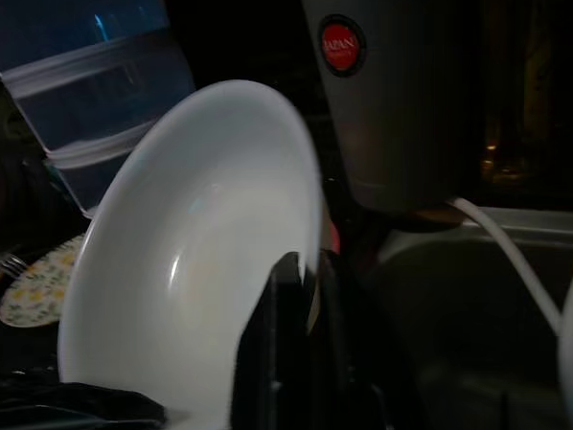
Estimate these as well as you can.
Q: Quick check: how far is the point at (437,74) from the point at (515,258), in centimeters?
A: 16.4 cm.
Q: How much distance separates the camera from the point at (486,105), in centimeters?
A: 31.9 cm.
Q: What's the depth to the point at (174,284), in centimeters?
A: 19.1 cm.
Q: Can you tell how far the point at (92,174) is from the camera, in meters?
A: 0.486 m.
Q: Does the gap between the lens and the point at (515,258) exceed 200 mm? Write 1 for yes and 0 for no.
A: 1
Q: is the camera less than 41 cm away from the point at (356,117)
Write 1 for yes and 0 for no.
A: 1
